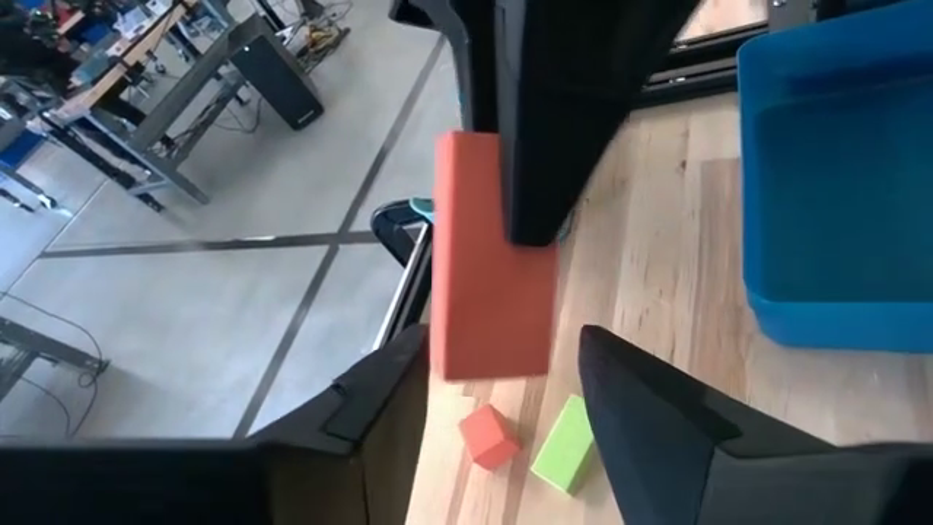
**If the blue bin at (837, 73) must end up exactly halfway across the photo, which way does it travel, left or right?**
Left

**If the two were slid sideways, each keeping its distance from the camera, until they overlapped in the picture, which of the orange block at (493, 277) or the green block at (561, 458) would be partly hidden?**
The green block

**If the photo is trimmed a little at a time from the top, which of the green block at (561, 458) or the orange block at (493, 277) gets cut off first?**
The orange block

